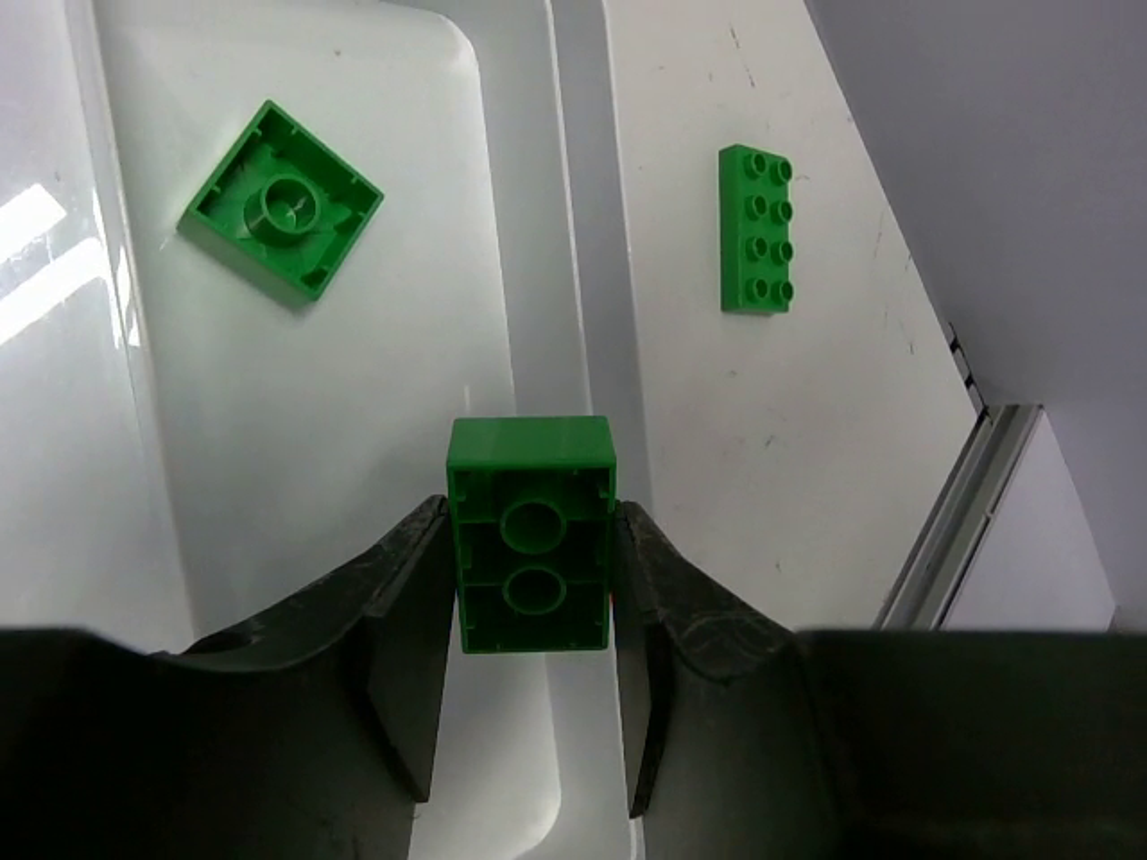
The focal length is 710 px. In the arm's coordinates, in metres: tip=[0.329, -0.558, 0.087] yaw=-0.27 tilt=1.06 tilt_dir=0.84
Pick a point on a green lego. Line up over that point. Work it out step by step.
Green lego: at (531, 482)
Going straight down, the gripper lands at: (534, 515)
Gap right in the image ≈ -0.009 m
Gap up in the image ≈ 0.008 m
Image right, in the arm's axes = (cos(yaw), sin(yaw)) = (cos(-0.27), sin(-0.27)) = (0.964, -0.267)
Image up, in the arm's axes = (-sin(yaw), cos(yaw)) = (0.267, 0.964)
Move = gap right * image right + gap up * image up = -0.009 * (0.964, -0.267) + 0.008 * (0.267, 0.964) = (-0.007, 0.010) m
New position = tip + move = (0.329, -0.558) + (-0.007, 0.010) = (0.322, -0.548) m
Length of the move = sqrt((-0.007)^2 + 0.010^2) = 0.012 m
Lined up already (within 0.02 m)? 0.012 < 0.02, so yes
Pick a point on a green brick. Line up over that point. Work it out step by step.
Green brick: at (755, 178)
Going straight down, the gripper lands at: (534, 515)
Gap right in the image ≈ 0.139 m
Gap up in the image ≈ 0.118 m
Image right, in the arm's axes = (cos(yaw), sin(yaw)) = (cos(-0.27), sin(-0.27)) = (0.964, -0.267)
Image up, in the arm's axes = (-sin(yaw), cos(yaw)) = (0.267, 0.964)
Move = gap right * image right + gap up * image up = 0.139 * (0.964, -0.267) + 0.118 * (0.267, 0.964) = (0.166, 0.077) m
New position = tip + move = (0.329, -0.558) + (0.166, 0.077) = (0.495, -0.481) m
Length of the move = sqrt(0.166^2 + 0.077^2) = 0.183 m
Lined up already (within 0.02 m)? 0.183 >= 0.02, so no
